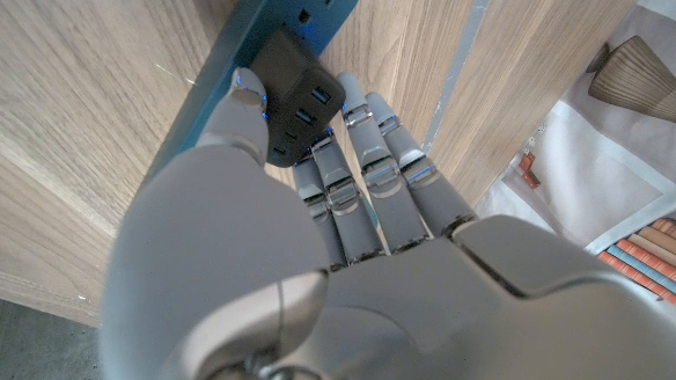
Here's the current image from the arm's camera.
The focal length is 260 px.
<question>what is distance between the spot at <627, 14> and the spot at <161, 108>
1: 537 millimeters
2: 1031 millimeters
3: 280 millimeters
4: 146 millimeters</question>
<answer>1</answer>
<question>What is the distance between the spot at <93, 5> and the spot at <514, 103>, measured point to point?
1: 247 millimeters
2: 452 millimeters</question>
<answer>2</answer>
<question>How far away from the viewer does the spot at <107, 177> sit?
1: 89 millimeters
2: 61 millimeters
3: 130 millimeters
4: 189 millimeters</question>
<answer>4</answer>
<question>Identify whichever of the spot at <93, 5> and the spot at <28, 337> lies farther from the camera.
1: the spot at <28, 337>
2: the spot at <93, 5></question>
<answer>1</answer>
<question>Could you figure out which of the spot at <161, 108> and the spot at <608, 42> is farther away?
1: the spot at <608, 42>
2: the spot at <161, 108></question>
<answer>1</answer>
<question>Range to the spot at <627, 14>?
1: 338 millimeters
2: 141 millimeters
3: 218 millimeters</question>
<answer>1</answer>
